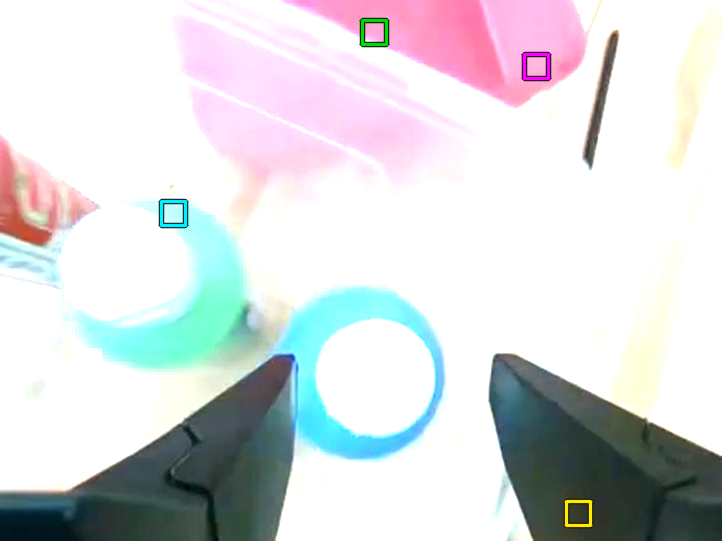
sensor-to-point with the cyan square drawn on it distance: 0.148 meters
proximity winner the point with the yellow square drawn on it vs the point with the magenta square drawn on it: the point with the yellow square drawn on it
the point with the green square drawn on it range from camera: 0.319 meters
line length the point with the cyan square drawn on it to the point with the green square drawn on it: 0.219 meters
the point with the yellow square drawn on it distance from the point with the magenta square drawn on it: 0.270 meters
